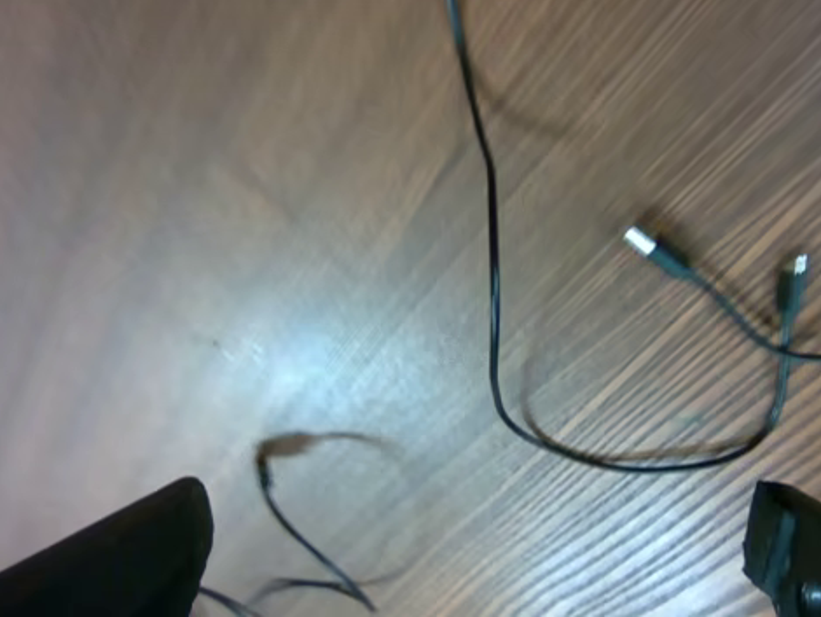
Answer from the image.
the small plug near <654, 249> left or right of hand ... right
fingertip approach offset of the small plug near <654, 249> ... 15.3 centimeters
